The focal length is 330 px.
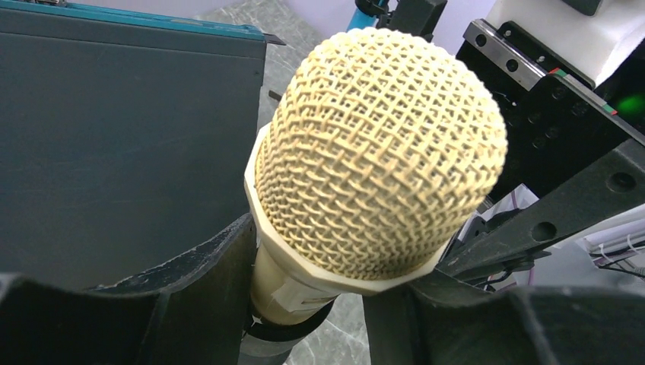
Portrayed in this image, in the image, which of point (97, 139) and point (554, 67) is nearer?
point (554, 67)

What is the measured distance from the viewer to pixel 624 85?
7.52 inches

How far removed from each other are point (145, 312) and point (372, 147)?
5.2cm

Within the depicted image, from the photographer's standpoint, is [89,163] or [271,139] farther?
[89,163]

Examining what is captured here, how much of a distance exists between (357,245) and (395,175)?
0.02 meters

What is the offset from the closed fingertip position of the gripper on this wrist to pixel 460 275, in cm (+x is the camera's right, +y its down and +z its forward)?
(7.2, 2.6, 0.7)

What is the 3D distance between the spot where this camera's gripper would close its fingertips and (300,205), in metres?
0.07

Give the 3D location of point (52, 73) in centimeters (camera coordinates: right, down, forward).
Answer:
(-20.4, -8.4, 24.6)

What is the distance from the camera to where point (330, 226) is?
7.8 centimetres

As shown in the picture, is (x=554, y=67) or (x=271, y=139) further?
(x=554, y=67)

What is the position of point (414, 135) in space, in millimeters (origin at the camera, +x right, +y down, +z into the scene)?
(20, -10, 70)

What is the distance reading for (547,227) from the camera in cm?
14.2

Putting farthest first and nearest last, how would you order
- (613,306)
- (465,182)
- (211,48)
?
(211,48) → (465,182) → (613,306)

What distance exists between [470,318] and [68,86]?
0.32 meters

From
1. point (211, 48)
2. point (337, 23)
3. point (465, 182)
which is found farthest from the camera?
point (337, 23)

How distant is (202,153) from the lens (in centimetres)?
32.7

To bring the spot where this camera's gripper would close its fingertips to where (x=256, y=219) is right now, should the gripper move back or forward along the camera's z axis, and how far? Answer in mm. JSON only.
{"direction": "back", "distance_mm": 58}

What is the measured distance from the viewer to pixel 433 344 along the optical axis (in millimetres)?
56

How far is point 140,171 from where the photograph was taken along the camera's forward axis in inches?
12.36

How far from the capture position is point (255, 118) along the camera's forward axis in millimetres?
327

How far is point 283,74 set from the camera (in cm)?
69.9

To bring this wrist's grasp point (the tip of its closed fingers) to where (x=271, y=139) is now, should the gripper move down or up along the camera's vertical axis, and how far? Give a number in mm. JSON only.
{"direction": "up", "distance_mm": 29}

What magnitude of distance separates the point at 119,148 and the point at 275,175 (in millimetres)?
272

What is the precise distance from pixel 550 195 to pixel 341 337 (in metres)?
0.39

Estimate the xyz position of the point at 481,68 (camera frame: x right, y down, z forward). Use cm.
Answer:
(8.3, -6.0, 17.0)

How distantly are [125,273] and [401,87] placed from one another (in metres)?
0.41

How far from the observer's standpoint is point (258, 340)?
0.14 metres
